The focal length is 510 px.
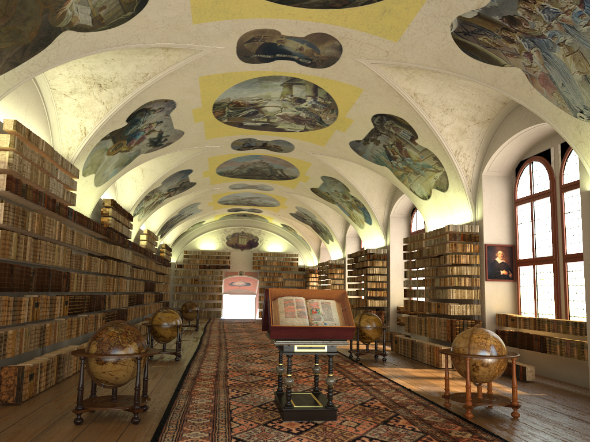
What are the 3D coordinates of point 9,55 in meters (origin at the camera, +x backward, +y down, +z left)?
(-8.04, -2.77, 4.49)

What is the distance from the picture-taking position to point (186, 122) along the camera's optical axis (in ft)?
51.3

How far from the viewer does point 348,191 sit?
2217 centimetres

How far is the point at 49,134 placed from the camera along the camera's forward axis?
12358 millimetres

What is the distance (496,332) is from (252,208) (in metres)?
22.8

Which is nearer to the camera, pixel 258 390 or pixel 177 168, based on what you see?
pixel 258 390

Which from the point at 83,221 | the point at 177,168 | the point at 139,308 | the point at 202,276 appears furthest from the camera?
the point at 202,276

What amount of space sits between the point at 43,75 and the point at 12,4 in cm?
425

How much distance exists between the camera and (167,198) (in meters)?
24.0

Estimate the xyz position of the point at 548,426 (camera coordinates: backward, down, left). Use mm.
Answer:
(-7630, 2924, -3791)

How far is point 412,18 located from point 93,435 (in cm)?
893

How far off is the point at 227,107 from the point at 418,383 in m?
9.39

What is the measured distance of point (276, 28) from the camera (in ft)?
35.6

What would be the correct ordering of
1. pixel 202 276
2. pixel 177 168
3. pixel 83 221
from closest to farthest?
pixel 83 221, pixel 177 168, pixel 202 276

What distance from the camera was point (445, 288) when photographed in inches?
625

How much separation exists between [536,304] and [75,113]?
12.3 metres

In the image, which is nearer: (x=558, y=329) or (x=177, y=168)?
(x=558, y=329)

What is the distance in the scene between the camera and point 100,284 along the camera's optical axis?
15304 mm

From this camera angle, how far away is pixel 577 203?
1151cm

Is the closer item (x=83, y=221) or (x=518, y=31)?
(x=518, y=31)

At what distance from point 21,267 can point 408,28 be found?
8644 mm

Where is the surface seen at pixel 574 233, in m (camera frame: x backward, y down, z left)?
(-11.59, 0.06, -6.33)

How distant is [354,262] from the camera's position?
2404cm
